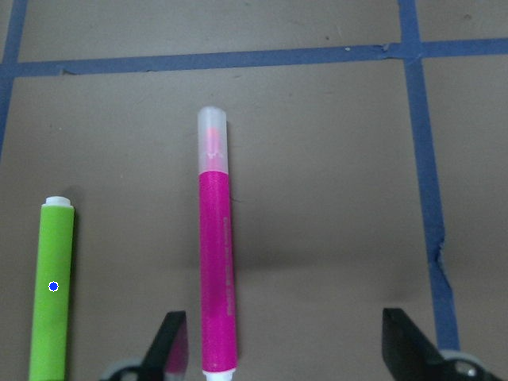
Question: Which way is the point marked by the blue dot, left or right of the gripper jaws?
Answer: left

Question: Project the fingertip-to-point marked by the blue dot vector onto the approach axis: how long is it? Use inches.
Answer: 0.9 in

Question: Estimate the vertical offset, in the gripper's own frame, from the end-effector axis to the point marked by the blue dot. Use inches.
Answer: up by 0.3 in

